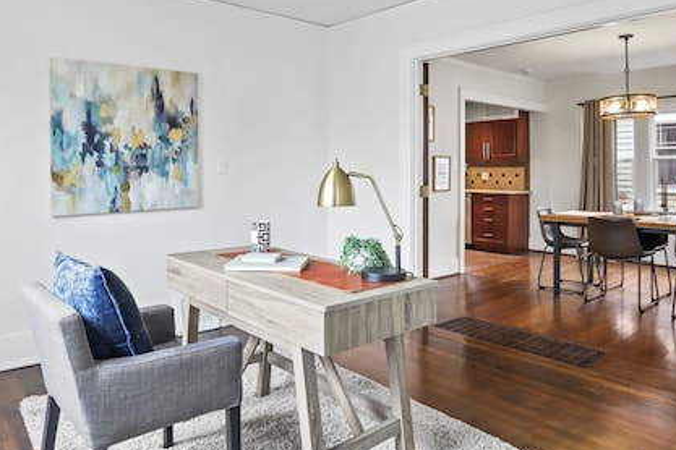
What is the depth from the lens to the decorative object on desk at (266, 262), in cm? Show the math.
Edge pixels: (226, 262), (307, 264)
Actual span across the line of sight ≈ 35.4 cm
Span in pixels = √((307 − 226)² + (264 − 262)²) = 81 px
Focal length ≈ 540 px
Depth = focal length × actual span ÷ span in pixels = 540 × 35.4 ÷ 81 = 236.0 cm
